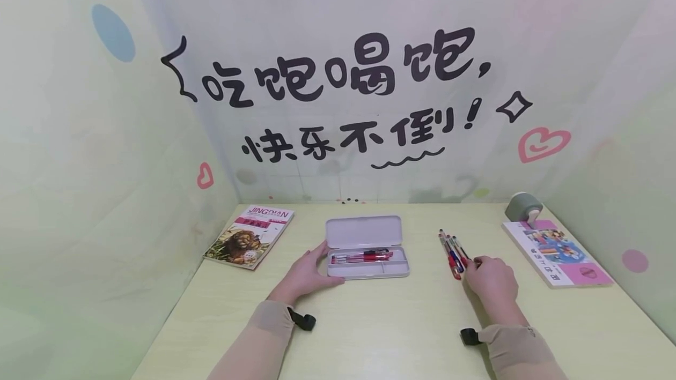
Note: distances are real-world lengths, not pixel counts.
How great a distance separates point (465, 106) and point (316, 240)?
53.0cm

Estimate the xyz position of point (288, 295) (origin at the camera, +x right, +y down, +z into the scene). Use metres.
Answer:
(-0.102, 0.244, 0.521)

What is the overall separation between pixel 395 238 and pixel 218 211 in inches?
20.81

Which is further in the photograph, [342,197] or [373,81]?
[342,197]

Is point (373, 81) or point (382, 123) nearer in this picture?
point (373, 81)

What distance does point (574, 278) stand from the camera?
536mm

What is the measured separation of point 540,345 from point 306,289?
1.362 ft

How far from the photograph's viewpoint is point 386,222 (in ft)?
2.139

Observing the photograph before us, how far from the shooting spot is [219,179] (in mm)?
737

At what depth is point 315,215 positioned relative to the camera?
0.775 m

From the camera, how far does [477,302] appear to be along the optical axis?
49.5 cm

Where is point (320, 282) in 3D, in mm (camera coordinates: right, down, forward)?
(-40, 231, 564)

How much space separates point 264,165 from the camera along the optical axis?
0.737 metres

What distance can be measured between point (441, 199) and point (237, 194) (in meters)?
0.666

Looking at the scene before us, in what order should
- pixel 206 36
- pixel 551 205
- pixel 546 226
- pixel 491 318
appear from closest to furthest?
pixel 491 318 → pixel 206 36 → pixel 546 226 → pixel 551 205

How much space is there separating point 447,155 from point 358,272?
1.350 feet

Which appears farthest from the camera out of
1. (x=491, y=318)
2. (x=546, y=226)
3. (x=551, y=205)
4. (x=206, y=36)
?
(x=551, y=205)

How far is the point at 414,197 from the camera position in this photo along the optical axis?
787mm

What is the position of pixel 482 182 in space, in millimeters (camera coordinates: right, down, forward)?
(415, -25, 713)

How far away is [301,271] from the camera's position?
22.14 inches

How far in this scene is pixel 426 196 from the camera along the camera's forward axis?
779 mm

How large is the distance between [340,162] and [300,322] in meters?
0.441

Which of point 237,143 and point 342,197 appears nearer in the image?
point 237,143
